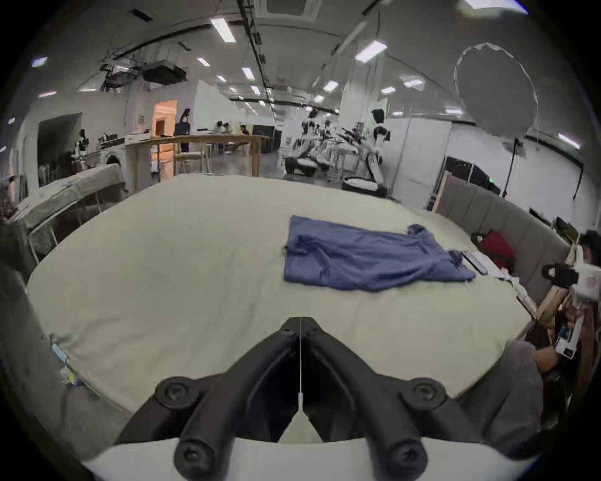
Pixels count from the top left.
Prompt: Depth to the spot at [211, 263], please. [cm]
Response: I'd say 32.2 cm.

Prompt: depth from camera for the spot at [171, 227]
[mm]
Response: It's 408 mm away.

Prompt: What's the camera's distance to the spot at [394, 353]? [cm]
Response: That's 20.7 cm.

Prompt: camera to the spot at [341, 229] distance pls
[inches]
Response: The camera is 21.2 in from the spot at [341, 229].

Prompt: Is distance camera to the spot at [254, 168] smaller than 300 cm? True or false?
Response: true

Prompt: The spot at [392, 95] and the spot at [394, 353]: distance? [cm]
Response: Around 964.9 cm, point to point.

